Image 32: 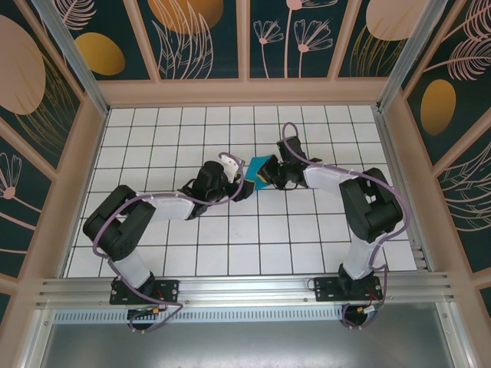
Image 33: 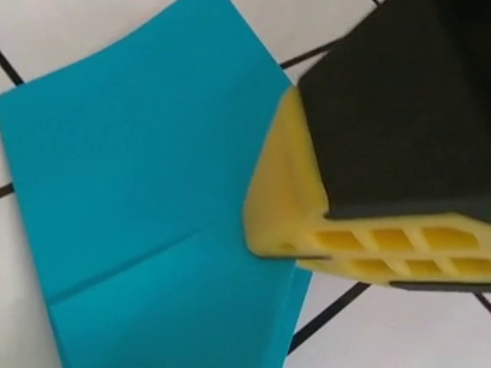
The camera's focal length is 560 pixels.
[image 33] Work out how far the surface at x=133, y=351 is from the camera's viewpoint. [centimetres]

15.4

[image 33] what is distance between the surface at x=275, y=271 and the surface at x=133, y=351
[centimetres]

4.7

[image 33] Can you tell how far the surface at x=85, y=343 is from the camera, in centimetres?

16.0

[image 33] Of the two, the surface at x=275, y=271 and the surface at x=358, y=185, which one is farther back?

surface at x=275, y=271

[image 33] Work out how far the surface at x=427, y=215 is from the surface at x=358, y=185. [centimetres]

1.4

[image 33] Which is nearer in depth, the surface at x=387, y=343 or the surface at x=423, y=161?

surface at x=423, y=161

